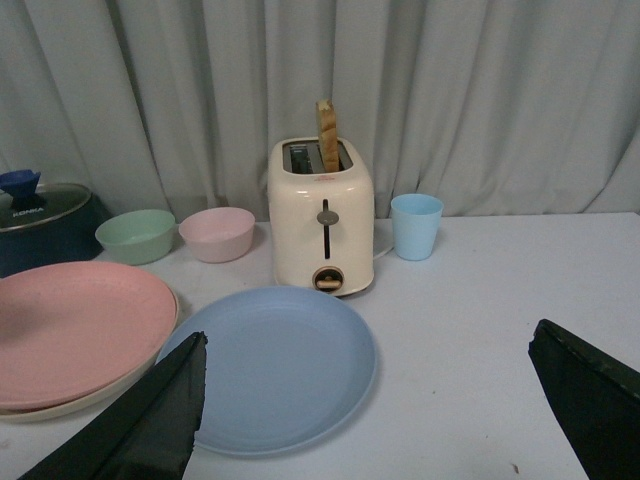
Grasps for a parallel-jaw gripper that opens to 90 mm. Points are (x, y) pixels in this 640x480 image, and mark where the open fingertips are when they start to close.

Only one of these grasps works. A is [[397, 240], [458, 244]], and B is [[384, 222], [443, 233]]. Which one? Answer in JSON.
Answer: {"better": "B", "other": "misses"}

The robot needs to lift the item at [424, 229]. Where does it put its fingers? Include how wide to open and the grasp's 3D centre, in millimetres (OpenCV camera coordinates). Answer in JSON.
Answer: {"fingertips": [[384, 225], [444, 232]], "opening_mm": 86, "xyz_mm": [138, -24, 590]}

